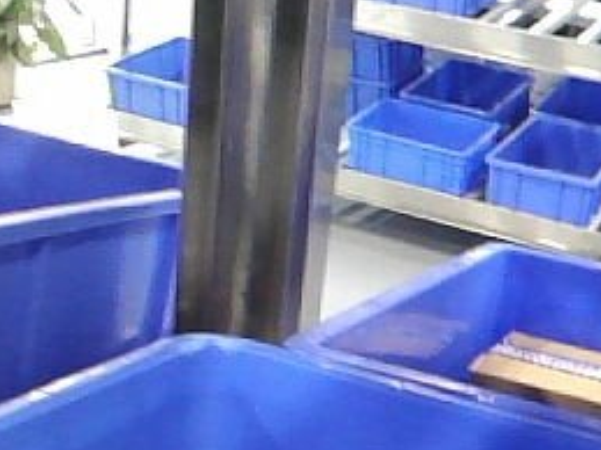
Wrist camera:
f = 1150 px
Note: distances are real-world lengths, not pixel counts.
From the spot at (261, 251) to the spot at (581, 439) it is 42.8 cm.
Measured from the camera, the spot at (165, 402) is 58.6 cm away.
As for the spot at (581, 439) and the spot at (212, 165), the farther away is the spot at (212, 165).
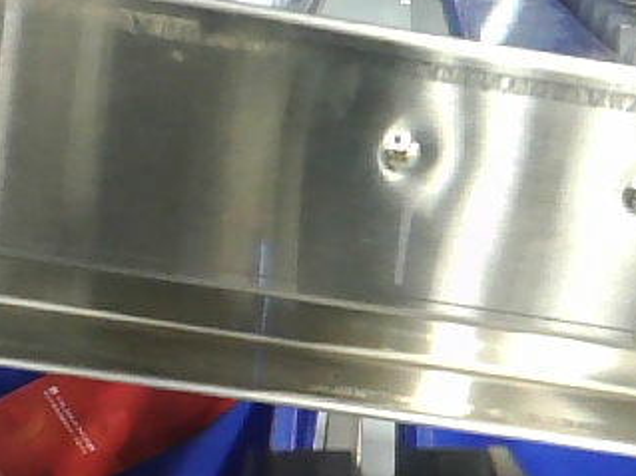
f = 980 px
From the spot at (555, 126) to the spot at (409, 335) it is 6.7 cm.
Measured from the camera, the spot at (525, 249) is 23.6 cm away.
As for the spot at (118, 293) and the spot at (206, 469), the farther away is the spot at (206, 469).
